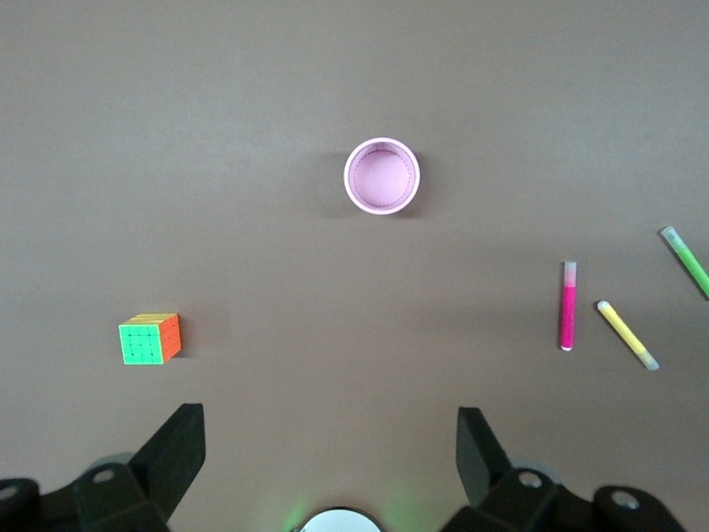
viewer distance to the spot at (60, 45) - 594 millimeters
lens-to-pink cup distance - 600 millimeters
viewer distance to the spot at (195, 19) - 579 millimeters
